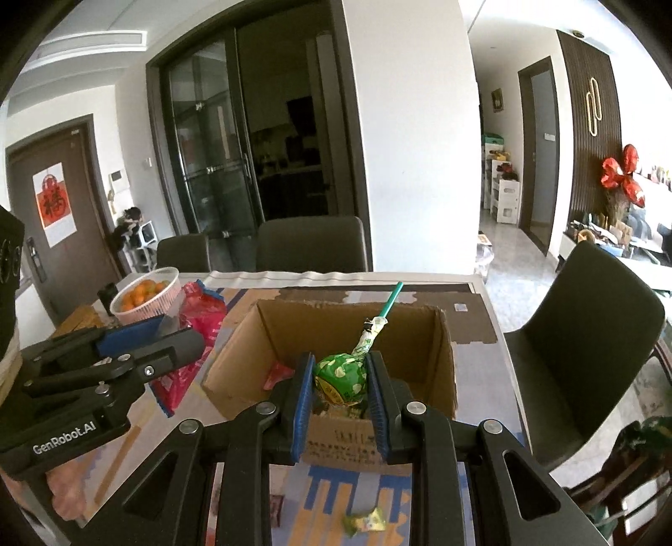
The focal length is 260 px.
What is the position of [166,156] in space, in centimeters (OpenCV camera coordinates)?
(-133.1, -101.9, 147.0)

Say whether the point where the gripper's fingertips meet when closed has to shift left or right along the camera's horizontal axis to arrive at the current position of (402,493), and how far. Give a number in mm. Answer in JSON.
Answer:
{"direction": "right", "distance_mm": 70}

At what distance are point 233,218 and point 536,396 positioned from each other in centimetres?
194.4

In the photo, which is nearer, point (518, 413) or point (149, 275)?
point (518, 413)

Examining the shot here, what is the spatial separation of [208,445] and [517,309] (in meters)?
1.922

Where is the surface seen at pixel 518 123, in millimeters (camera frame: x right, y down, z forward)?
(2259, -2105, 2185)

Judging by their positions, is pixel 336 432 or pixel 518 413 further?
pixel 518 413

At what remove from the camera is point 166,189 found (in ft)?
5.120

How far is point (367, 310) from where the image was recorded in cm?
29.2

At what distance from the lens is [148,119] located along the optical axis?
1.245m

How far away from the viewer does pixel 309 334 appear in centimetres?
33.1

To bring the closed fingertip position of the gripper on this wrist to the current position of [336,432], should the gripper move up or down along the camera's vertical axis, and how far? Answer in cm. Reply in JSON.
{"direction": "down", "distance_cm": 7.9}

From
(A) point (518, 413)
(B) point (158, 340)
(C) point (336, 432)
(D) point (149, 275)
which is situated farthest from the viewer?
(D) point (149, 275)

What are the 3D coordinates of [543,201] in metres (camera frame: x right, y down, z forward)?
(2.458, -1.055, 2.273)

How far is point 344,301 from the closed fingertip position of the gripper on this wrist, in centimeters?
43.9

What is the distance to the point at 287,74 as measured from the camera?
4.387 ft

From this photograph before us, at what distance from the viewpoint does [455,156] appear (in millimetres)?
1052

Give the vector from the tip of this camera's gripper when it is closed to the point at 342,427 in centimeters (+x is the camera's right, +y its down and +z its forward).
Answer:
(0.1, 7.0, 4.9)

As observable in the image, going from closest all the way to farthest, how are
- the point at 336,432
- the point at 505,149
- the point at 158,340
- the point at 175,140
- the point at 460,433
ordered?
the point at 460,433, the point at 158,340, the point at 336,432, the point at 175,140, the point at 505,149

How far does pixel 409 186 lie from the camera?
47.20 inches

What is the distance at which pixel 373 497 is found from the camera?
22.4 centimetres

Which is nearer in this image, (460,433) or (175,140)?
(460,433)

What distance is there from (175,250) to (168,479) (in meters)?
1.050

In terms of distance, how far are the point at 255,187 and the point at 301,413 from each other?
1.680 m

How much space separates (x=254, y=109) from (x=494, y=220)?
10.312 ft

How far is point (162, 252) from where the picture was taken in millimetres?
900

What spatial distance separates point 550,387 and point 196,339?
0.766 m
